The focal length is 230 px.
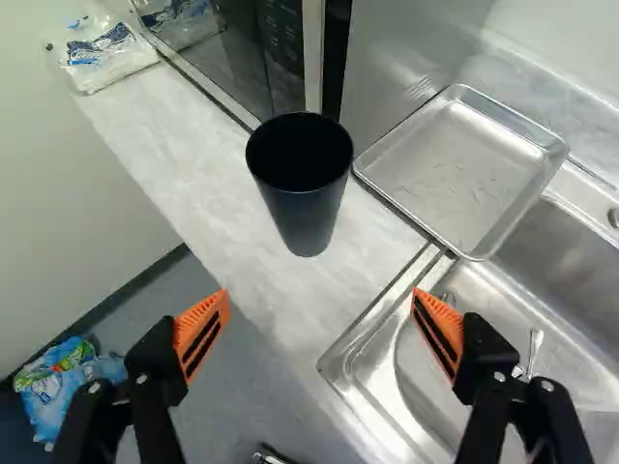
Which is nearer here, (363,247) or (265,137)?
(265,137)

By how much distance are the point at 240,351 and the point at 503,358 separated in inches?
40.32

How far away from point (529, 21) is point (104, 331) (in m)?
1.691

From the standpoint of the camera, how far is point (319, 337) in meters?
0.285

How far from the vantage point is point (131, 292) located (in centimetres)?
111.6

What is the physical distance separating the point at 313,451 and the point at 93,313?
1134 millimetres

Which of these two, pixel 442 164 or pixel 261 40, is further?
pixel 442 164

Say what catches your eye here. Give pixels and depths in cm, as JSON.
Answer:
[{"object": "countertop", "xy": [217, 192], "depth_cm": 36.6}, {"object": "upright cup", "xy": [307, 217], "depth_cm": 20.6}]

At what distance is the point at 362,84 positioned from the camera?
0.780ft

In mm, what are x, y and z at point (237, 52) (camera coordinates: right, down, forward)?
(-95, -226, 270)

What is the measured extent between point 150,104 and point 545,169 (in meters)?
0.713

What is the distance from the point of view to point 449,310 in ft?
0.476

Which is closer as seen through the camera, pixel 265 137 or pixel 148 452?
pixel 148 452

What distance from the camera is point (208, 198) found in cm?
36.3

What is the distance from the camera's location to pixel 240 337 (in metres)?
0.972

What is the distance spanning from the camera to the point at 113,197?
72.1 centimetres

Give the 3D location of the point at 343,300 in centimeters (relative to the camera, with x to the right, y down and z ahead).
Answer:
(3.5, 7.7, 30.2)

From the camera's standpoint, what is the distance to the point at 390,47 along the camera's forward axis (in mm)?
227
